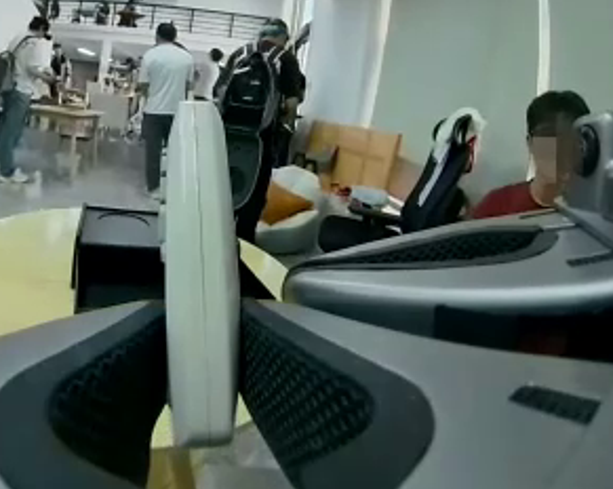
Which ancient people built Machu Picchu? The Inca built Machu Picchu.
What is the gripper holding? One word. Remote
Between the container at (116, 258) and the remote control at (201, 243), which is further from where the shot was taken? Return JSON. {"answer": "container"}
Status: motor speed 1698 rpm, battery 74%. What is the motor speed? 1698 rpm
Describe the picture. A gripper holds a slim white object over a round yellow table, with people, chairs and tables in the room behind.
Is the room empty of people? No, several people are there.
